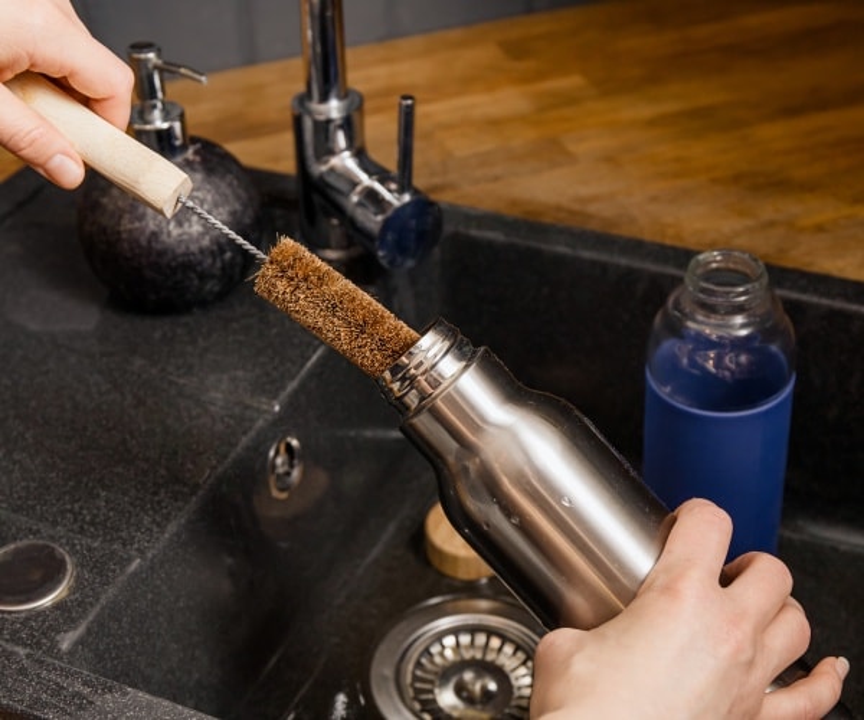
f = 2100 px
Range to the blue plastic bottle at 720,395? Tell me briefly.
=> Depth: 1114 mm.
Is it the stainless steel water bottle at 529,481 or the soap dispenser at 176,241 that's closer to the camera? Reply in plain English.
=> The stainless steel water bottle, by the look of it.
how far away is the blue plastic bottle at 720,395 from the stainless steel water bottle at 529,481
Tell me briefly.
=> Just about 214 mm.
